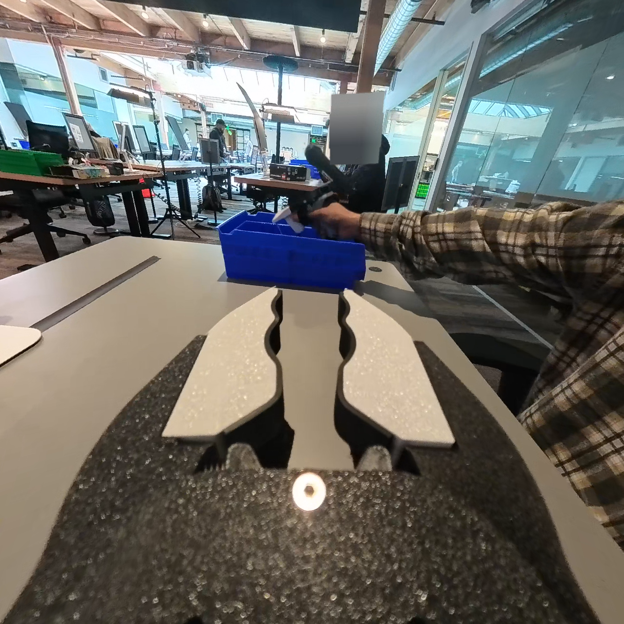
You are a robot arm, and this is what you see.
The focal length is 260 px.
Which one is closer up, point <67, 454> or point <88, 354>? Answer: Point <67, 454>.
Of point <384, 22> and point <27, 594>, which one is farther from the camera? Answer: Point <384, 22>.
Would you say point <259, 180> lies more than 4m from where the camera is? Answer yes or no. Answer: No.
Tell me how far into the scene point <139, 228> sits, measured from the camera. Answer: Roughly 2.94m.
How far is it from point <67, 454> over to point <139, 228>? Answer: Roughly 3.40m.
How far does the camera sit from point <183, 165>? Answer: Roughly 3.36m.
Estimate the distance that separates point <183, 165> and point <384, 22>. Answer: Roughly 4.20m.
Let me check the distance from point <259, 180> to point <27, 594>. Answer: Roughly 1.84m.
